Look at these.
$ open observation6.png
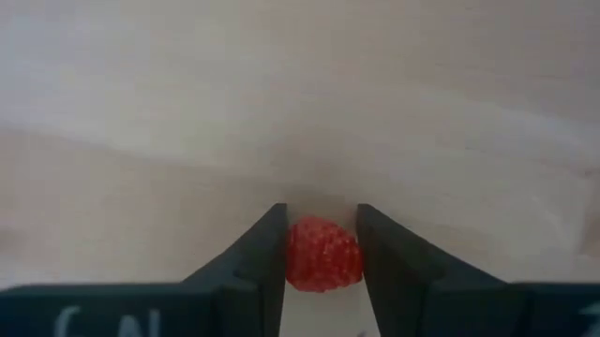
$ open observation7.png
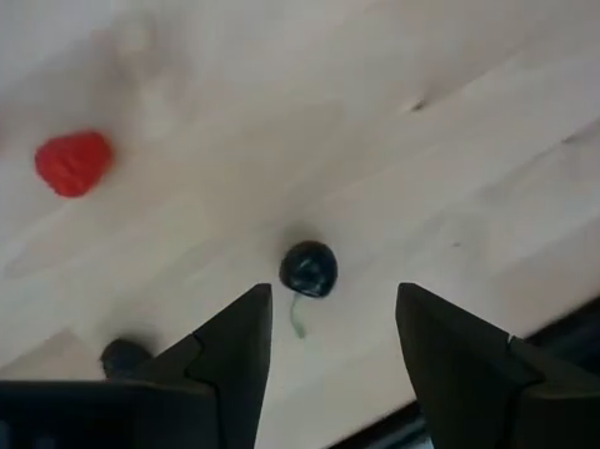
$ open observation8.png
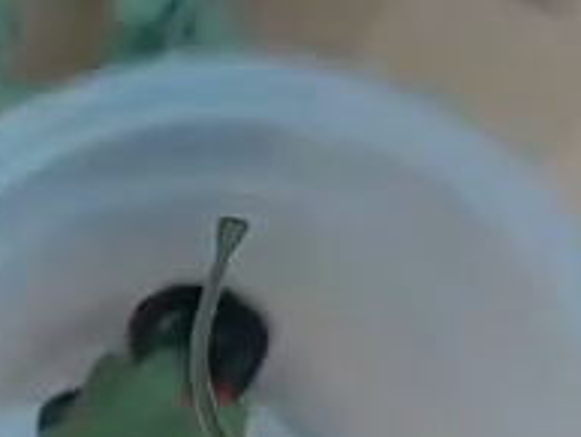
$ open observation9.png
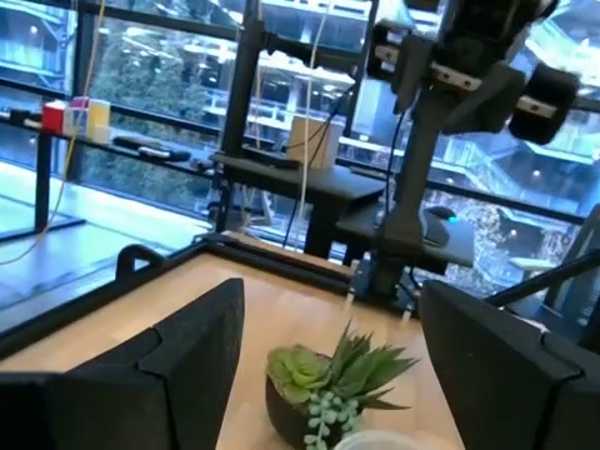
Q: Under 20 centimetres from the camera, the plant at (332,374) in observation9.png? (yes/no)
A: no
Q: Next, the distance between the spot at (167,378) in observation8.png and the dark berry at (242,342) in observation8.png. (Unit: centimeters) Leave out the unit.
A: 1.7
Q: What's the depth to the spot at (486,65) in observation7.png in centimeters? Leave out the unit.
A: 17.1
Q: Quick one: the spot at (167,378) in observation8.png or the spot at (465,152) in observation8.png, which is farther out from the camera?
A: spot at (167,378) in observation8.png
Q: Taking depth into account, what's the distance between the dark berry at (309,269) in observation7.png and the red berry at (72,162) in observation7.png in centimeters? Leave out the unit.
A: 10.8
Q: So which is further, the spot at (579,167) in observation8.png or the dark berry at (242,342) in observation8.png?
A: spot at (579,167) in observation8.png
